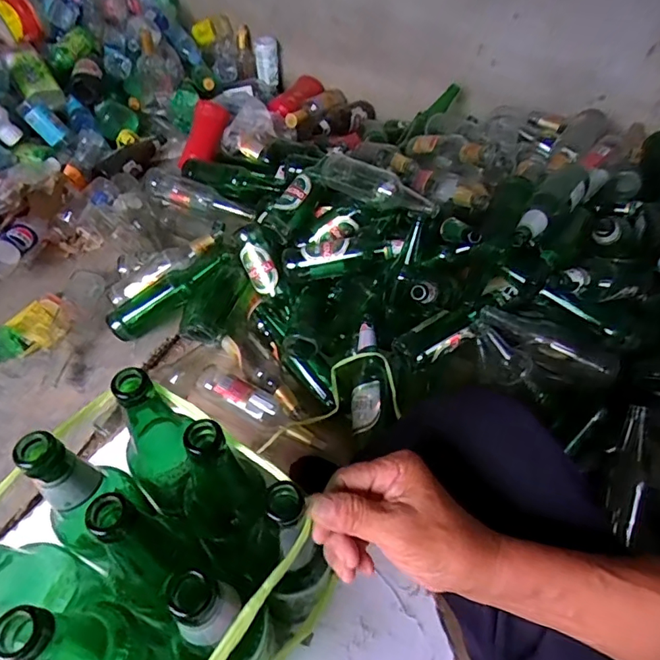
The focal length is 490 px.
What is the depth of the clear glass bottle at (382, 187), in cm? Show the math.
Edge pixels: (317, 163), (436, 210)
Physical span ≈ 25.2 cm
Apparent span = √((436 − 317)² + (210 − 163)²) = 128 px
Distance from the camera = focal length × physical span ÷ apparent span = 490 × 25.2 ÷ 128 = 96.5 cm
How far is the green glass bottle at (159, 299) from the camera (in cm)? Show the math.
Edge pixels: (112, 333), (228, 254)
Physical span ≈ 27.2 cm
Apparent span = √((228 − 112)² + (333 − 254)²) = 140 px
Distance from the camera = focal length × physical span ÷ apparent span = 490 × 27.2 ÷ 140 = 95.2 cm
